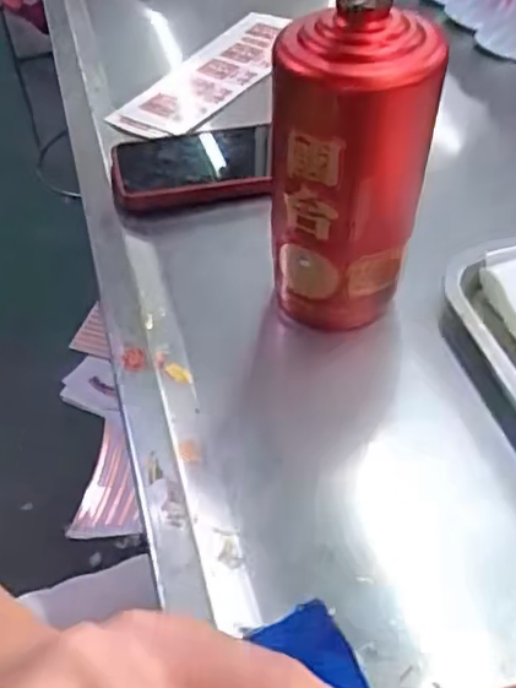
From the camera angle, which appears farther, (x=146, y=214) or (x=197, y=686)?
(x=146, y=214)

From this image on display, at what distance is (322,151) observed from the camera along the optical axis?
370mm

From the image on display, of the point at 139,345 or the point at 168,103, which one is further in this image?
the point at 168,103

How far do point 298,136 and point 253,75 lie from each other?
1.196ft

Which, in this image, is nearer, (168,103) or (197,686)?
(197,686)

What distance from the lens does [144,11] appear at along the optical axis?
895mm

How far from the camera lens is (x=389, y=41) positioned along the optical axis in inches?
14.09

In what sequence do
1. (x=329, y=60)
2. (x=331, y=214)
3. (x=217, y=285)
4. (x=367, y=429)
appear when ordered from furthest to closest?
(x=367, y=429), (x=217, y=285), (x=331, y=214), (x=329, y=60)

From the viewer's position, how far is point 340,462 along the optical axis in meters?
0.57

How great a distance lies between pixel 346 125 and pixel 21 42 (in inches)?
71.65

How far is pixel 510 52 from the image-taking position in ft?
2.48

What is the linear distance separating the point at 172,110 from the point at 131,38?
0.36m

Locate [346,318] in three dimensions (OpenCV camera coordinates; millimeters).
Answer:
(54, -16, 467)

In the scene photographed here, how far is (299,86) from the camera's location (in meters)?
0.36

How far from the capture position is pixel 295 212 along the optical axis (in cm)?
40.9

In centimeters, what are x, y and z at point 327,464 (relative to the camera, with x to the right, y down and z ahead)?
(5.3, 9.2, 57.0)

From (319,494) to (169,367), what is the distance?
7.89 inches

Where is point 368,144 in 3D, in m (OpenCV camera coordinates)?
(0.053, -0.097, 0.363)

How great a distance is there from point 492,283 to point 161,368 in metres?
0.21

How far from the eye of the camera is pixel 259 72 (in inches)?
27.73

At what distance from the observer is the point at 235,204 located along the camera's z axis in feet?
1.81

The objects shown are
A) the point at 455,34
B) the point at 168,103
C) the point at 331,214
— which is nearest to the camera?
the point at 331,214

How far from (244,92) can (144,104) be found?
0.09 m
